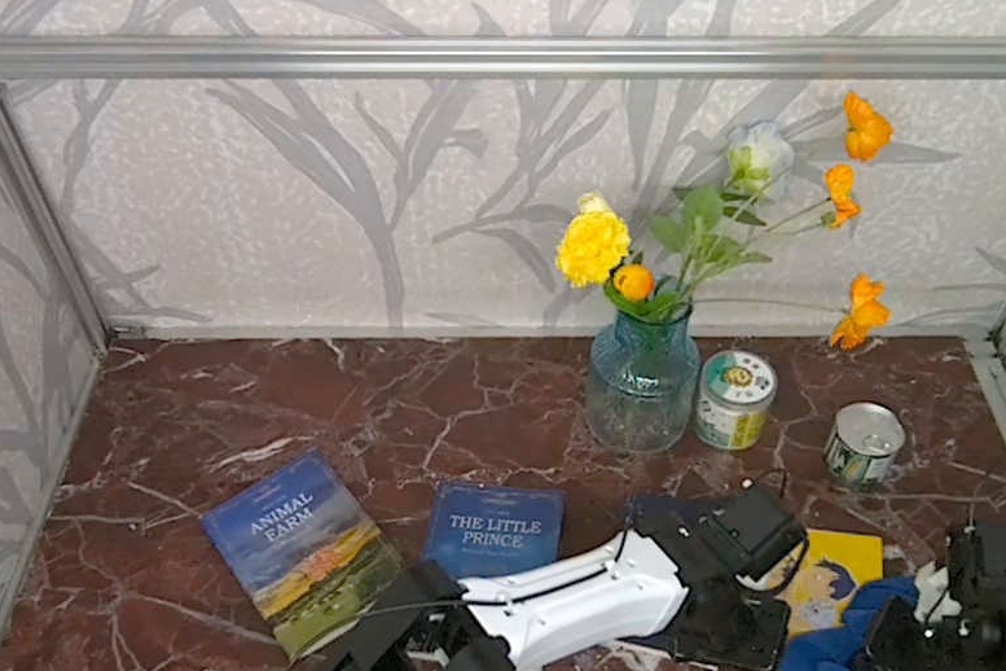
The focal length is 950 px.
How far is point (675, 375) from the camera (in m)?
1.03
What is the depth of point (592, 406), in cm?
112.5
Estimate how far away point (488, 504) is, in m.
1.05
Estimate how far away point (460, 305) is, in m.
1.24
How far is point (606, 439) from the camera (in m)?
1.12
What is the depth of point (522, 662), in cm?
58.4
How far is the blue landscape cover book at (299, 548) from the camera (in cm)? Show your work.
Real span: about 15.4 cm
Opposite edges: (241, 594), (357, 501)
Span in the image = sqrt((357 - 241)^2 + (594 - 501)^2) = 149 px
Distance from the camera = focal length * real span / span in the image = 950 * 15.4 / 149 = 98.2 cm
